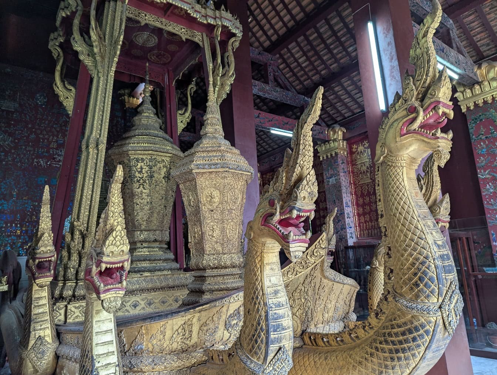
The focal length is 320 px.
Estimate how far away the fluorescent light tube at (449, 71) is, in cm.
424.2
